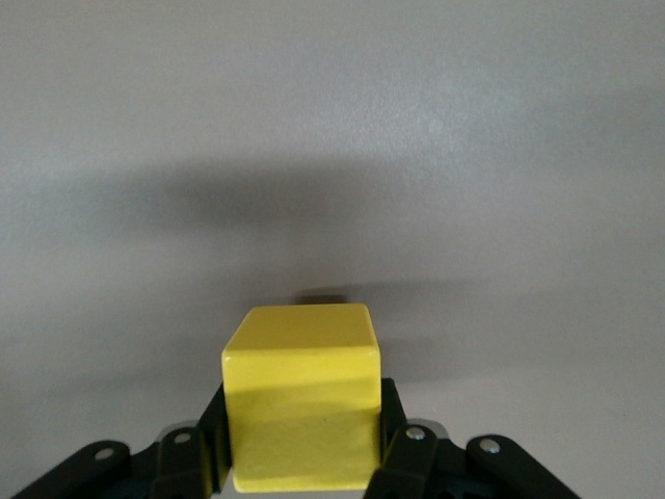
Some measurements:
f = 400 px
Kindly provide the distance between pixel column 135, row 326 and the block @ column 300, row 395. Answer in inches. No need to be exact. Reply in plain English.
The distance separating pixel column 135, row 326 and the block @ column 300, row 395 is roughly 4 inches.

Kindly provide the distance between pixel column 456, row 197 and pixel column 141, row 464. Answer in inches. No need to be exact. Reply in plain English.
The distance separating pixel column 456, row 197 and pixel column 141, row 464 is roughly 6 inches.

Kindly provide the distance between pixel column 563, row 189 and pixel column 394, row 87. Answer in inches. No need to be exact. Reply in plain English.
The distance separating pixel column 563, row 189 and pixel column 394, row 87 is roughly 3 inches.

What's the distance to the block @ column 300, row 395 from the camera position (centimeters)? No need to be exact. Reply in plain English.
From the lens, the block @ column 300, row 395 is about 12 centimeters away.

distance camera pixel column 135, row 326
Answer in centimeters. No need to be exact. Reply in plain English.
In camera coordinates, pixel column 135, row 326 has a depth of 18 centimeters.

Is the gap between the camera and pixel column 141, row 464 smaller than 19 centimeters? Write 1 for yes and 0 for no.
1

